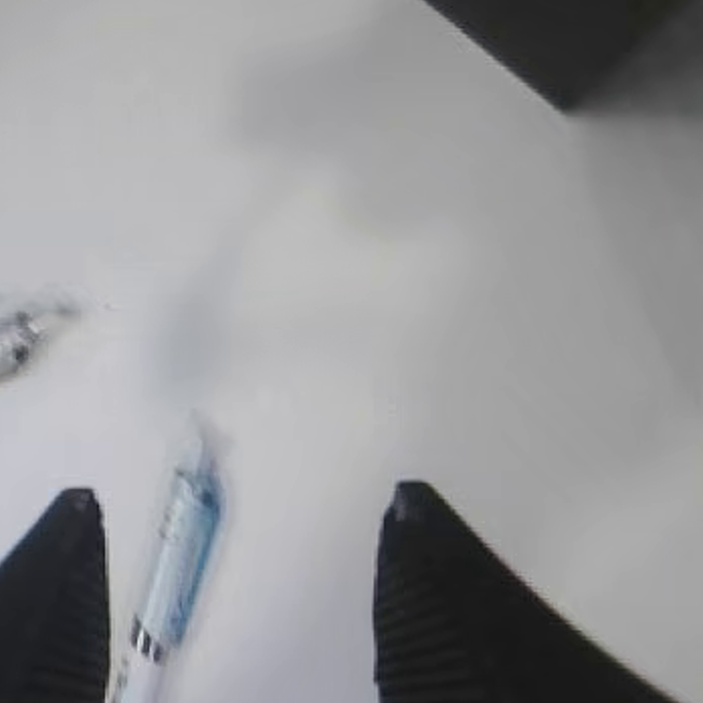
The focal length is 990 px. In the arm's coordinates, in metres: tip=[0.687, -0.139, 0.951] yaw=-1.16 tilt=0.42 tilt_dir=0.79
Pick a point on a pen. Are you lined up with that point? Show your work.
Pen: at (190, 520)
Going straight down, the gripper lands at: (316, 373)
Gap right in the image ≈ -0.035 m
Gap up in the image ≈ -0.039 m
Image right, in the arm's axes = (cos(yaw), sin(yaw)) = (cos(-1.16), sin(-1.16)) = (0.399, -0.917)
Image up, in the arm's axes = (-sin(yaw), cos(yaw)) = (0.917, 0.399)
Move = gap right × image right + gap up × image up = -0.035 × (0.399, -0.917) + (-0.039) × (0.917, 0.399) = (-0.050, 0.017) m
New position = tip + move = (0.687, -0.139) + (-0.050, 0.017) = (0.637, -0.122) m
Length of the move = √((-0.050)² + 0.017²) = 0.053 m
Lined up (within 0.02 m)? 0.053 ≥ 0.02, so no
